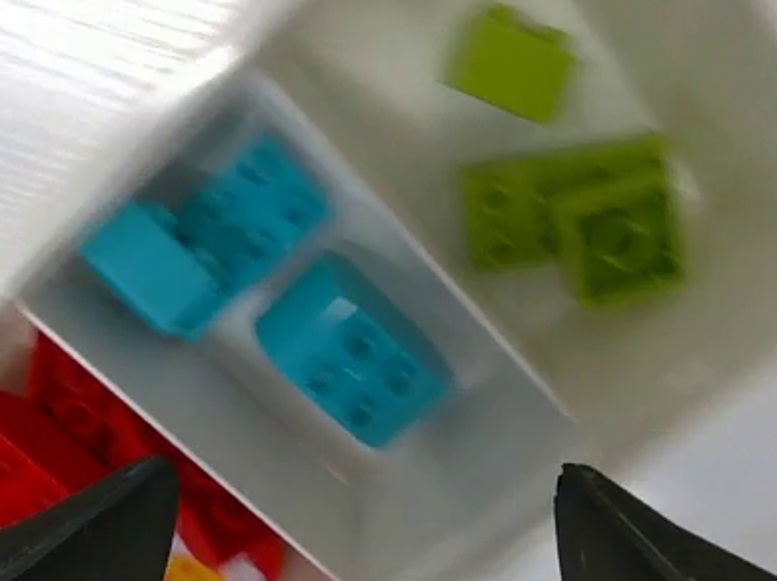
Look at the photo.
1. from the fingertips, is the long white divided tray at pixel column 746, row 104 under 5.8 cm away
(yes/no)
No.
